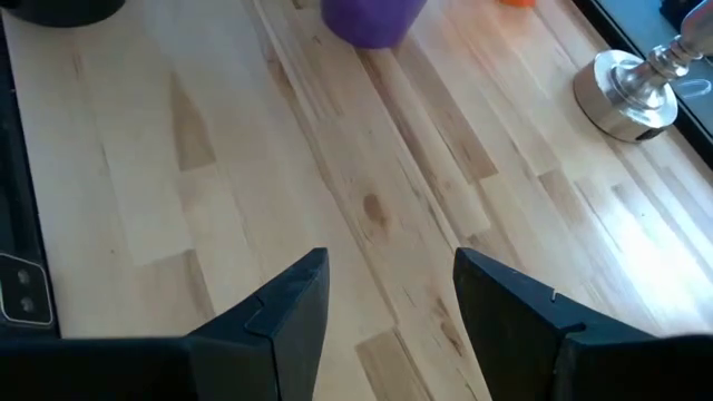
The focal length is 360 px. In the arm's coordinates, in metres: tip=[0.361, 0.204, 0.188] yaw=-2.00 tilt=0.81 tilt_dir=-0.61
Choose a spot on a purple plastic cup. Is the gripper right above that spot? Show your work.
Purple plastic cup: at (370, 22)
Going straight down, the gripper lands at: (330, 328)
Offset right in the image: about 0.026 m
Offset up in the image: about 0.308 m
Image right, in the arm's axes = (cos(yaw), sin(yaw)) = (cos(-2.00), sin(-2.00)) = (-0.416, -0.909)
Image up, in the arm's axes = (-sin(yaw), cos(yaw)) = (0.909, -0.416)
Move = offset right * image right + offset up * image up = 0.026 * (-0.416, -0.909) + 0.308 * (0.909, -0.416) = (0.269, -0.152) m
New position = tip + move = (0.361, 0.204) + (0.269, -0.152) = (0.630, 0.052) m
Distance to move = sqrt(0.269^2 + (-0.152)^2) = 0.309 m
Lined up (within 0.02 m)? 0.309 >= 0.02, so no
